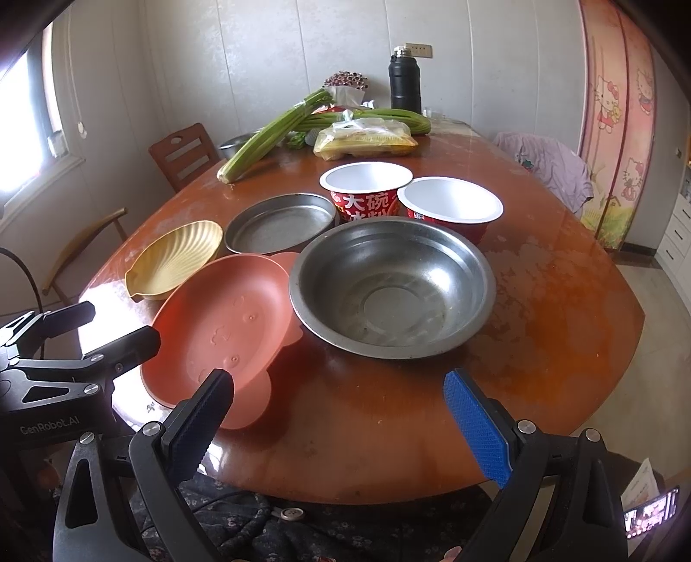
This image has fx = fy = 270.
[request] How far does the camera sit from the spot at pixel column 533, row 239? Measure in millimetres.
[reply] ~261 millimetres
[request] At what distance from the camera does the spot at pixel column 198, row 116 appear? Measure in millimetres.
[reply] ~1049 millimetres
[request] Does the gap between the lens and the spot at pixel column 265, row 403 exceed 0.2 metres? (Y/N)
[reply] N
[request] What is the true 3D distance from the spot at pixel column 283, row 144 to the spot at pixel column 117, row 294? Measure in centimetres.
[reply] ~60.3 centimetres
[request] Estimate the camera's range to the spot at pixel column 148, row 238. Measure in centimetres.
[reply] ~38.6 centimetres
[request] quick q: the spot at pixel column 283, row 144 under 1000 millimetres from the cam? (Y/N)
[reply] Y
